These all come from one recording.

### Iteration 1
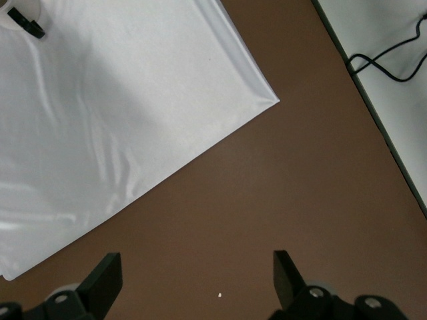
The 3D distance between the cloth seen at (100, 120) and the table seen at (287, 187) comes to 42.1 centimetres.
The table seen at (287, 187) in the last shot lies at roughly 58.4 centimetres from the camera.

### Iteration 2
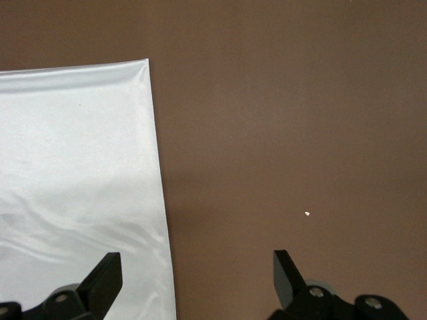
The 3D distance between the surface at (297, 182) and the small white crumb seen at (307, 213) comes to 7.2 centimetres.
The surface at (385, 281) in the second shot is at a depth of 57.5 centimetres.
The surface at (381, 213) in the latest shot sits 56.4 centimetres from the camera.
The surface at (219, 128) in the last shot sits 53.8 centimetres from the camera.
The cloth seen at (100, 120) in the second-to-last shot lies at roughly 51.1 centimetres from the camera.
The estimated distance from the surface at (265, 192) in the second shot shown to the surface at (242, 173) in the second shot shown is 6.3 centimetres.
